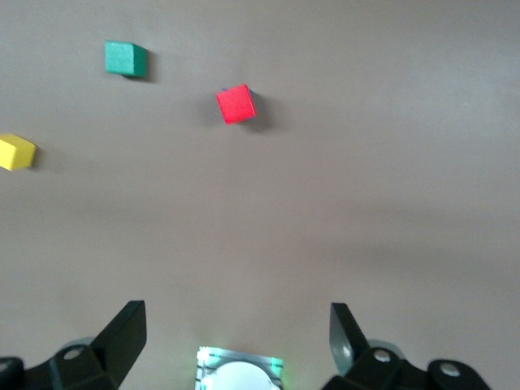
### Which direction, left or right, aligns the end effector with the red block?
left

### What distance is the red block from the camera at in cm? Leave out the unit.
49.2

